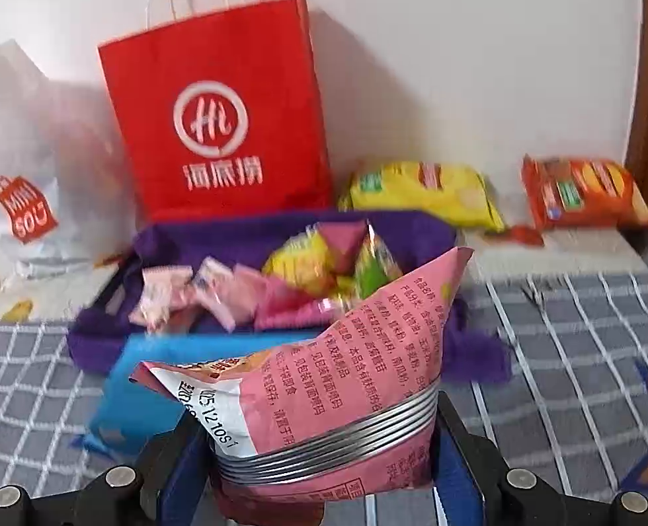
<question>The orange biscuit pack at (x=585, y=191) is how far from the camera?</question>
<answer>about 43.6cm</answer>
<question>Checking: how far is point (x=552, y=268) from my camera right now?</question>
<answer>about 38.0cm</answer>
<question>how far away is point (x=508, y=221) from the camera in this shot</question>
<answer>about 46.8cm</answer>
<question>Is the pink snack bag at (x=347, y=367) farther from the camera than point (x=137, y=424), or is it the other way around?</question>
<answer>point (x=137, y=424)</answer>
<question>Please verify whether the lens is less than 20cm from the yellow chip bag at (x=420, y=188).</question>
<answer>no</answer>
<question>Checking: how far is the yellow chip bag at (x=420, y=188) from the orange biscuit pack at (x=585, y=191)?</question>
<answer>about 22.1cm</answer>
